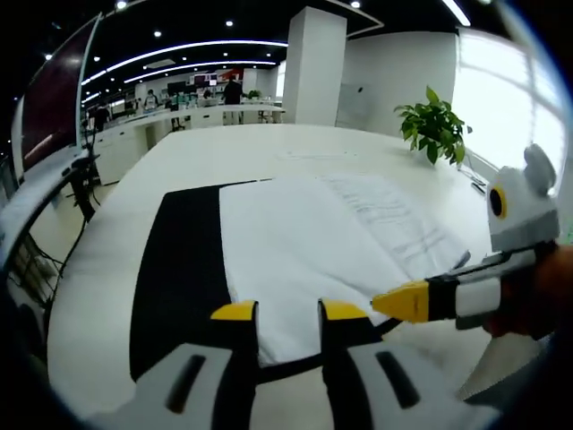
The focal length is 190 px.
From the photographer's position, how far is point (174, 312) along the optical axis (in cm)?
13.6

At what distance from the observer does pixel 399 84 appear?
192.4 centimetres

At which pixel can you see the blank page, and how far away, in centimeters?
[295,242], 22.2 centimeters

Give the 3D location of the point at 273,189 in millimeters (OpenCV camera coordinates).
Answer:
(-27, -45, 326)

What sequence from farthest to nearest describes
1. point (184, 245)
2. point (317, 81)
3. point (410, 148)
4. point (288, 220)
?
point (317, 81) > point (410, 148) > point (288, 220) > point (184, 245)

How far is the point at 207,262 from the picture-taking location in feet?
0.623

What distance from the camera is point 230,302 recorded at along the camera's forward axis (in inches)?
6.13

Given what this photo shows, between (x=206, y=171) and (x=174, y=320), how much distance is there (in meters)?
0.334

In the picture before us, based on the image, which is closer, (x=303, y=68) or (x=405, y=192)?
(x=405, y=192)

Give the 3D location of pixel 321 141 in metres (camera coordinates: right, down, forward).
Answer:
(0.128, -0.284, 0.688)

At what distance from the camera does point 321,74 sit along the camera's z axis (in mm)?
2212

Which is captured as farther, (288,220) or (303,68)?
(303,68)

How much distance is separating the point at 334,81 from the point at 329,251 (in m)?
3.072

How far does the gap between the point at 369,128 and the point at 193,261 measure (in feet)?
10.728

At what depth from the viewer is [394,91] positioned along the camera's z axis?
2.047 metres

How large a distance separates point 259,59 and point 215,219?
7223mm

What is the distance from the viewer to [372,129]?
264.6cm

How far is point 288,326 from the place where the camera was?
5.48 inches
